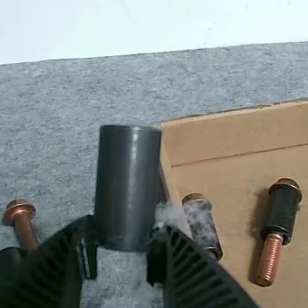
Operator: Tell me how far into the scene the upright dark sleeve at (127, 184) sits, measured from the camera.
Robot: 11.9cm.
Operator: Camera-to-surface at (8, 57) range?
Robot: 43.8cm.
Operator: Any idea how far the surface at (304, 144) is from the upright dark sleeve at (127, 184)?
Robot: 22.5cm.
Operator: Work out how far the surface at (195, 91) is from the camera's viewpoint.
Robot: 37.9cm.
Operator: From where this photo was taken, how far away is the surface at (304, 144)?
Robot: 30.8cm.
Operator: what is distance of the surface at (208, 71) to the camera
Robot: 40.9cm.
